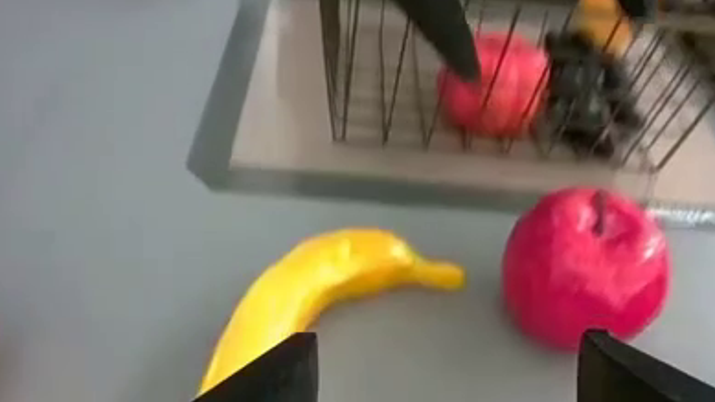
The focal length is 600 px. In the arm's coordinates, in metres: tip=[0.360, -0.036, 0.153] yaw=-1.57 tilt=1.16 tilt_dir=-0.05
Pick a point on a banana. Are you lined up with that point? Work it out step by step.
Banana: pixel (317, 294)
Where the gripper would land, going straight down: below the image
Error right in the image ~ -0.036 m
Error up in the image ~ 0.122 m
Image right, in the arm's axes = (cos(yaw), sin(yaw)) = (cos(-1.57), sin(-1.57)) = (0.001, -1.000)
Image up, in the arm's axes = (-sin(yaw), cos(yaw)) = (1.000, 0.001)
Move = error right * image right + error up * image up = -0.036 * (0.001, -1.000) + 0.122 * (1.000, 0.001) = (0.122, 0.036) m
Target = tip + move = (0.360, -0.036) + (0.122, 0.036) = (0.482, 0.000) m
Distance to move = sqrt(0.122**2 + 0.036**2) = 0.127 m
Lined up (within 0.02 m)? 0.127 >= 0.02, so no
